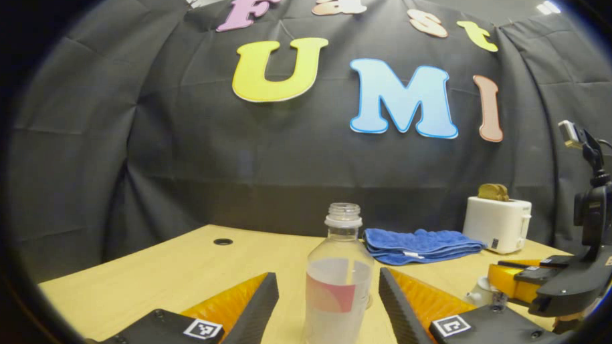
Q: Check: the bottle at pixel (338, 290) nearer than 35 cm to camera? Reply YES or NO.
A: YES
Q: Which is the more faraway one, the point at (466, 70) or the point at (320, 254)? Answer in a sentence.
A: Ranking the point at (466, 70) and the point at (320, 254) by depth, the farther comes out as the point at (466, 70).
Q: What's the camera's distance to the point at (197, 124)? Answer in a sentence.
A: The scene depth at the point at (197, 124) is 70.6 cm.
